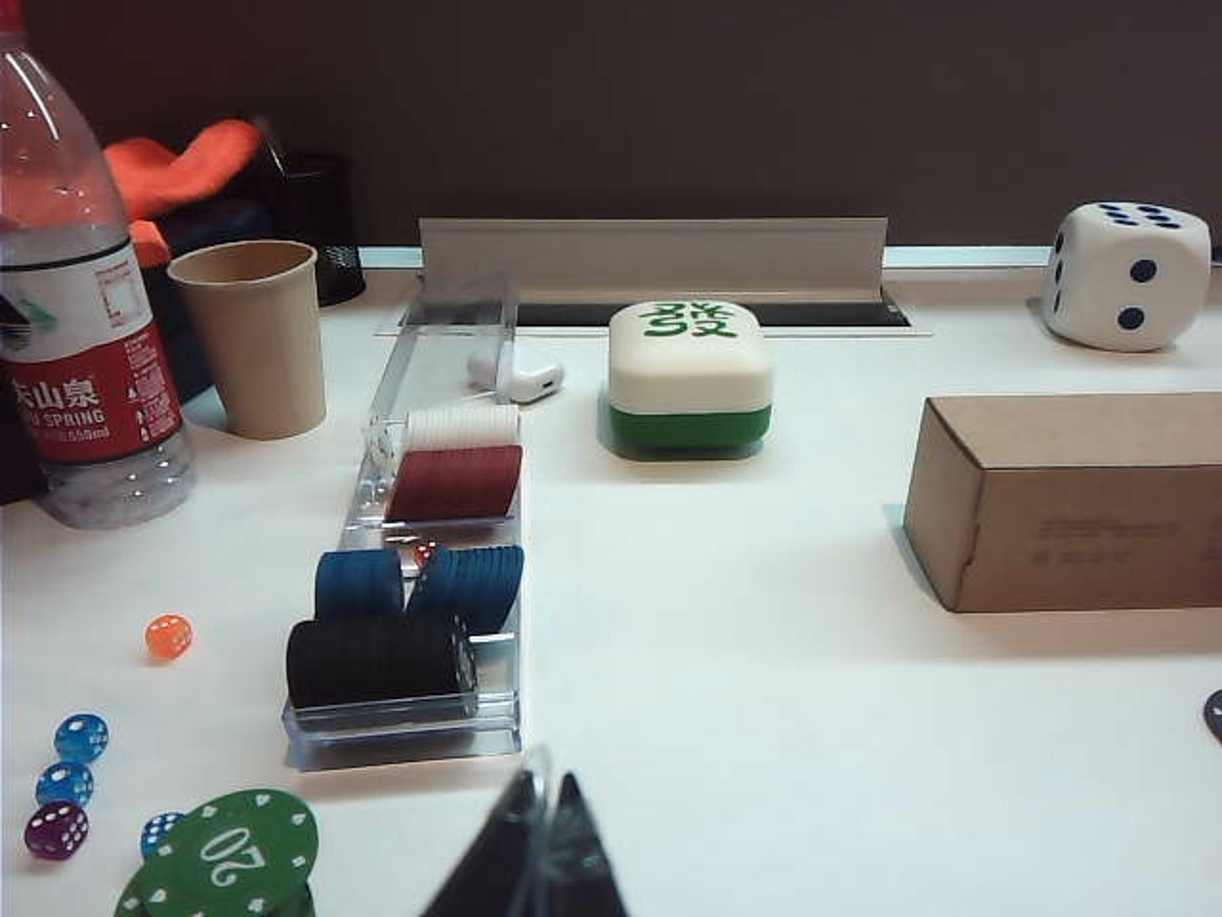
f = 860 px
Question: If this image had been mistakenly mirrored left-to-right, on which side of the big white die at pixel [1127, 274] would the paper cup appear, left or right?
Answer: right

Question: Suppose the big white die at pixel [1127, 274] and the paper cup trade spots. Would the big white die at pixel [1127, 274] then be the one farther right in the image?
Answer: no

Question: With columns numbered from the right edge, is the column shift that would bring the long brown rectangular box at pixel [1070, 501] to the centre negative or positive?
Answer: positive

